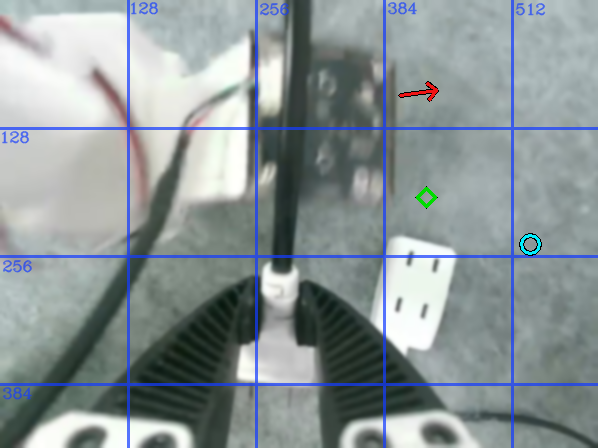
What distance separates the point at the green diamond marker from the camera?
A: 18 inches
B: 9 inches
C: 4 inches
B

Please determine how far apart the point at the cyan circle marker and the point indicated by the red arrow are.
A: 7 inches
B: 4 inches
B

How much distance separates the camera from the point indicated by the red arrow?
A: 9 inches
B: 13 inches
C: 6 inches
A

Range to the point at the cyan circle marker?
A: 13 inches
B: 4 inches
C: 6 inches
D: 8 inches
D

